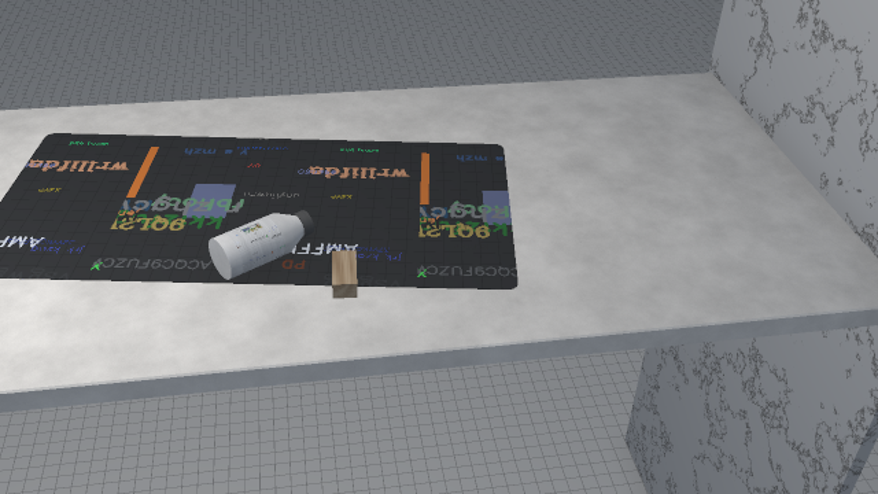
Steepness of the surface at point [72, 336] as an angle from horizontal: 0 deg
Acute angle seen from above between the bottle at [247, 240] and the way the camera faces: 49 deg
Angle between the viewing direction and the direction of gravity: 53 deg
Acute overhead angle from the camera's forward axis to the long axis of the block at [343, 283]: 7 deg
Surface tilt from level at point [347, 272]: 0 deg
